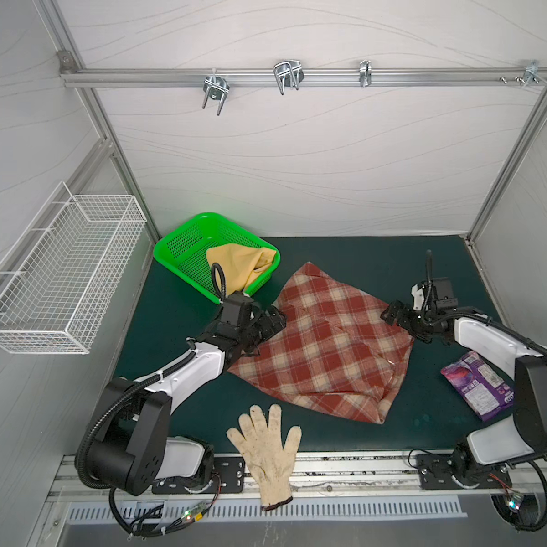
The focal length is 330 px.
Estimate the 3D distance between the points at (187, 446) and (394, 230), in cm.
95.5
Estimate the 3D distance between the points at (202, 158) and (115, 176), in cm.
27.1
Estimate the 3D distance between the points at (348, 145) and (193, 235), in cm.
61.3
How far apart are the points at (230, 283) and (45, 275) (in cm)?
45.5
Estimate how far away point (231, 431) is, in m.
0.806
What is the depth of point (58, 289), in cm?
69.9
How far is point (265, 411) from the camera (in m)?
0.839
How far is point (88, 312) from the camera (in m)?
0.608
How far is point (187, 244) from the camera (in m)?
1.176
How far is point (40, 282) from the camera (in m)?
0.677
